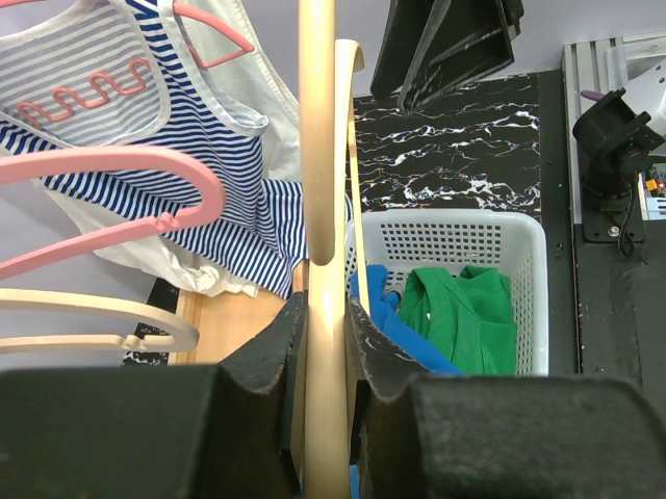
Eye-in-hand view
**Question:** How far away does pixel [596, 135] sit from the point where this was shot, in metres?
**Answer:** 0.495 metres

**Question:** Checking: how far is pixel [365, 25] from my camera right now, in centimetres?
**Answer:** 76.6 centimetres

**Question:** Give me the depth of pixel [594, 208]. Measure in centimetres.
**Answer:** 57.4 centimetres

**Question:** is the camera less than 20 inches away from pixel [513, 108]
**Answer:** no

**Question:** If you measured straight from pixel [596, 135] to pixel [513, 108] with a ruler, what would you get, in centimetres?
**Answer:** 24.4 centimetres

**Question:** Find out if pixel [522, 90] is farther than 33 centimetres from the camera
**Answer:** yes

